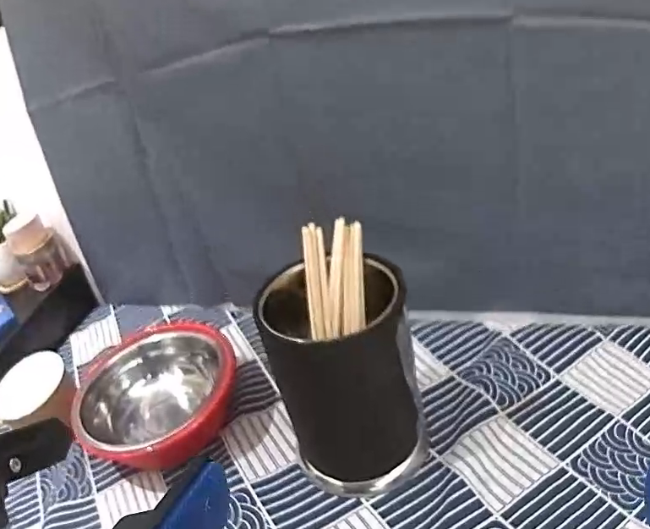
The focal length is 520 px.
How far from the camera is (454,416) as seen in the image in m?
0.439

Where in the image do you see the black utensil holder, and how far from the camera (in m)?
(347, 379), 0.334 m

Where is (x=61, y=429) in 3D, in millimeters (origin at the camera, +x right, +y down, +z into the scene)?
(-115, 65, 192)

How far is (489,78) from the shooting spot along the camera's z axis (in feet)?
1.320

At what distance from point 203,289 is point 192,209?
0.380 feet

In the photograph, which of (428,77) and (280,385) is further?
(428,77)

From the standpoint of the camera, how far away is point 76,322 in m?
0.703

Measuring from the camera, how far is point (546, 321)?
1.688ft

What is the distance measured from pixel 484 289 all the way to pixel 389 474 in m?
0.227

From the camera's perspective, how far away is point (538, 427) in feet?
1.337

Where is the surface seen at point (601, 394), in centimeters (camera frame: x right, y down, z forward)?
(25.2, 11.9, 42.0)

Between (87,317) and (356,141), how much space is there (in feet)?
1.602

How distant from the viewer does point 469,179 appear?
18.15 inches

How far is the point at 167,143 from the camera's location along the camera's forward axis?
0.546 meters

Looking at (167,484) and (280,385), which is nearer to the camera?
(280,385)

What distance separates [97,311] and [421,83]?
0.559 meters

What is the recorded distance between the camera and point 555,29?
0.360 meters

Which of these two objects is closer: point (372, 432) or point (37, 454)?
point (37, 454)
